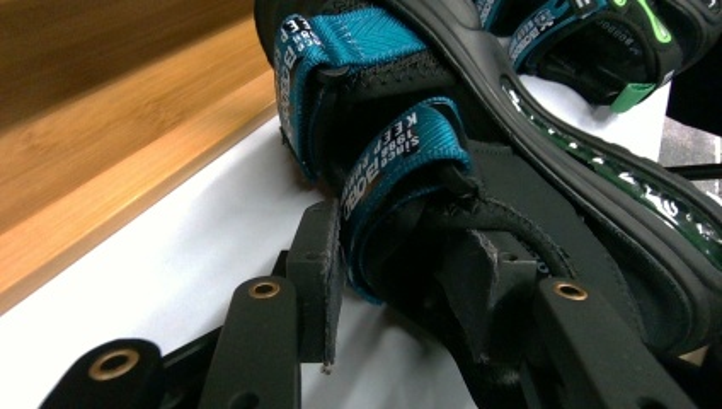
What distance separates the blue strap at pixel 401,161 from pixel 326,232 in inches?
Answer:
0.9
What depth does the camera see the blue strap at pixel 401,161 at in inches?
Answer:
3.4
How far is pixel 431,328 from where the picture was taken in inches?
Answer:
4.3
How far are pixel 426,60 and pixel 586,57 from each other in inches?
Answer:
8.4
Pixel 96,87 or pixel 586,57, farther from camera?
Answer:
pixel 586,57
